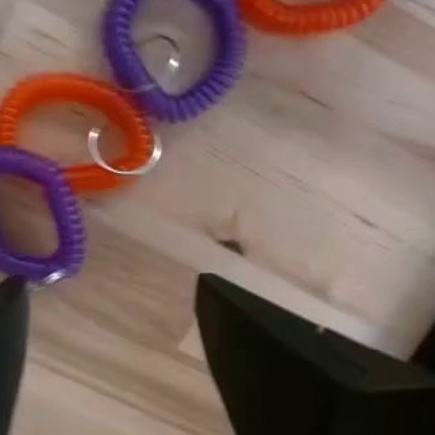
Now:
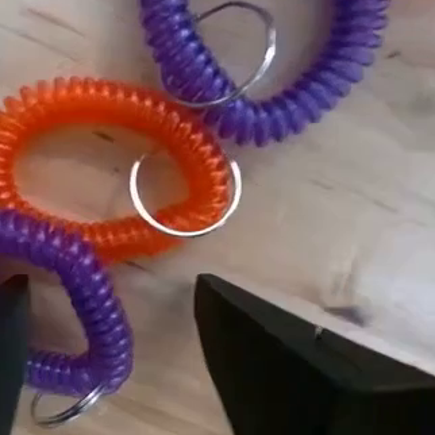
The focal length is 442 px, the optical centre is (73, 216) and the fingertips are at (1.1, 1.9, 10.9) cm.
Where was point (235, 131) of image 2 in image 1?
[157, 112]
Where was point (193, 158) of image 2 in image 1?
[131, 127]
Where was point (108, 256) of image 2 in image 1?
[75, 184]
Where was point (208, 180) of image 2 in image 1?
[139, 140]
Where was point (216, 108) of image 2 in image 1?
[145, 96]
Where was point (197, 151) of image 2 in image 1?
[133, 122]
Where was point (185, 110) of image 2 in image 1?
[127, 96]
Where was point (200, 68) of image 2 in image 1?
[137, 71]
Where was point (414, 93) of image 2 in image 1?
[270, 102]
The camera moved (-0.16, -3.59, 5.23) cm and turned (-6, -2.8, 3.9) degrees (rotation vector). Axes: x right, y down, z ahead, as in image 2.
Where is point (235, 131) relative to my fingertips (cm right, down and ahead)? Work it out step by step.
In image 1: (157, 112)
Lens distortion: small
Without the rotation = (157, 112) rotated by (6, 2.8, -3.9) degrees = (173, 54)
Disparity in y = 54 - 131 = -77 px
Pixels from centre = 54 - 216 = -162 px
Depth = (focal length * move down - pixels from centre * move ahead) / disparity = (442 * (-3.59) - (-162) * 5.23) / (-77) = (-1586.78 - (-847.26)) / (-77) = -739.52 / (-77) = 9.6 cm
Right of the camera = (x - centre x) * depth / focal length = (235 - 73) * 9.6 / 442 = 3.5 cm
Down from the camera = (y - centre y) * depth / focal length = (131 - 216) * 9.6 / 442 = -1.8 cm
Offset = (right, down, depth) - fingertips = (3.5, -1.8, 9.6) - (1.1, 1.9, 10.9) = (2.4, -3.7, -1.3) cm
Between the fingers? no
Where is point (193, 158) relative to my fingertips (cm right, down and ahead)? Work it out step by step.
In image 1: (131, 127)
Lens distortion: small
Without the rotation = (131, 127) rotated by (6, 2.8, -3.9) degrees = (147, 72)
Disparity in y = 72 - 158 = -86 px
Pixels from centre = 72 - 216 = -144 px
Depth = (focal length * move down - pixels from centre * move ahead) / disparity = (442 * (-3.59) - (-144) * 5.23) / (-86) = (-1586.78 - (-753.12)) / (-86) = -833.66 / (-86) = 9.7 cm
Right of the camera = (x - centre x) * depth / focal length = (193 - 73) * 9.7 / 442 = 2.6 cm
Down from the camera = (y - centre y) * depth / focal length = (158 - 216) * 9.7 / 442 = -1.3 cm
Offset = (right, down, depth) - fingertips = (2.6, -1.3, 9.7) - (1.1, 1.9, 10.9) = (1.5, -3.2, -1.2) cm
Between the fingers? no
